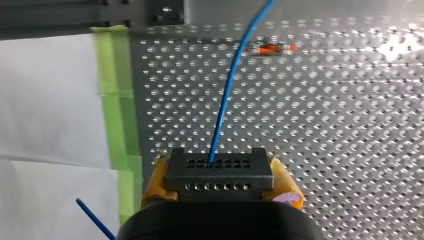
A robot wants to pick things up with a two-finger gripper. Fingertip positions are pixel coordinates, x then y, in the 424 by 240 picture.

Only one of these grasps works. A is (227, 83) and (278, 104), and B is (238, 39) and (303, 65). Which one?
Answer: B

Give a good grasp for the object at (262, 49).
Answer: [[272, 31], [273, 65]]

